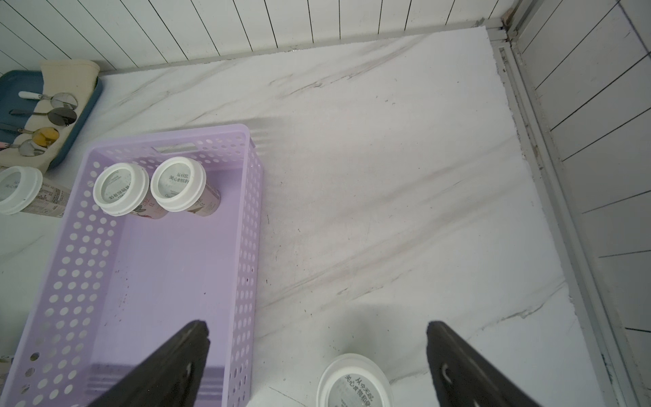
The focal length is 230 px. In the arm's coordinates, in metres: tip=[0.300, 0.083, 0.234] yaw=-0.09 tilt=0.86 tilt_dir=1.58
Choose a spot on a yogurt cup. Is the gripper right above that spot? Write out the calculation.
Yogurt cup: pixel (353, 382)
Spot straight below the gripper: (337, 313)
Error right in the image ≈ 0.016 m
Error up in the image ≈ -0.054 m
Image right, in the arm's axes = (cos(yaw), sin(yaw)) = (cos(-0.09), sin(-0.09)) = (0.996, -0.090)
Image up, in the arm's axes = (-sin(yaw), cos(yaw)) = (0.090, 0.996)
Move = error right × image right + error up × image up = 0.016 × (0.996, -0.090) + (-0.054) × (0.090, 0.996) = (0.011, -0.055) m
New position = tip + move = (0.300, 0.083) + (0.011, -0.055) = (0.311, 0.028) m
Length of the move = √(0.011² + (-0.055)²) = 0.056 m
Lined up (within 0.02 m)? 0.056 ≥ 0.02, so no
